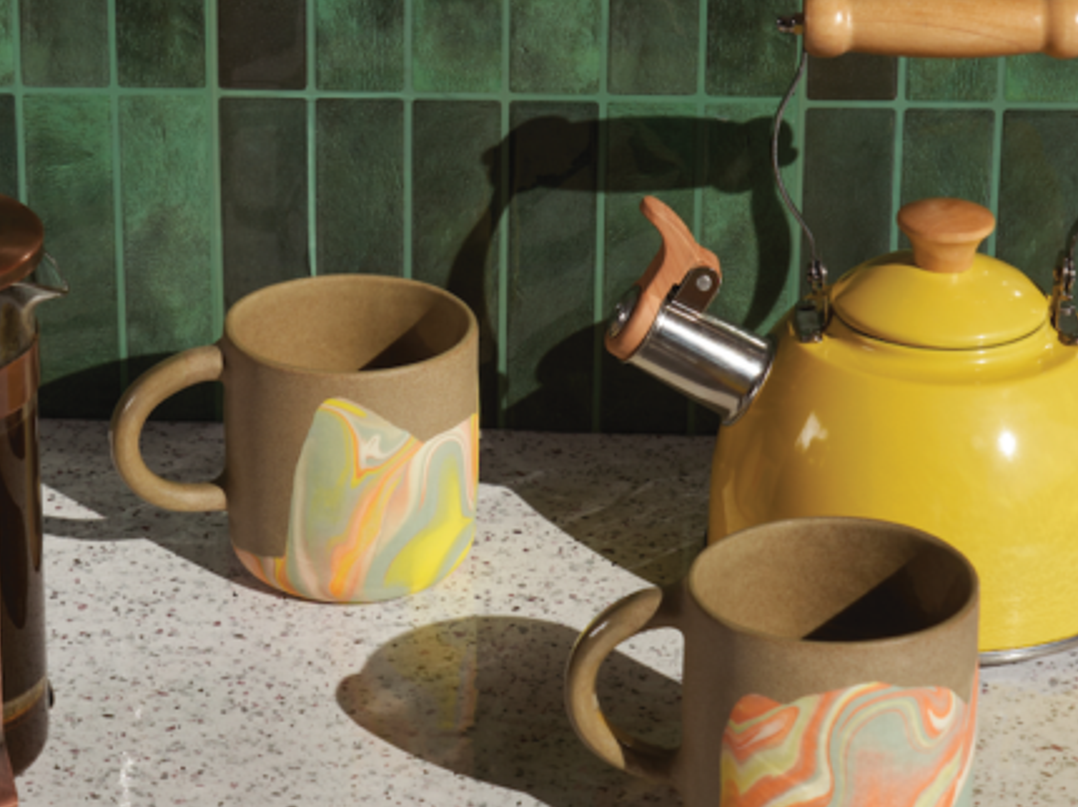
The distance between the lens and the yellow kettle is 1.39 metres.
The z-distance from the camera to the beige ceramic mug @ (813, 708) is 1.23 metres.
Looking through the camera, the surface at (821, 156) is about 1.56 metres away.
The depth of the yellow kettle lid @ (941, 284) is 1.40 metres.
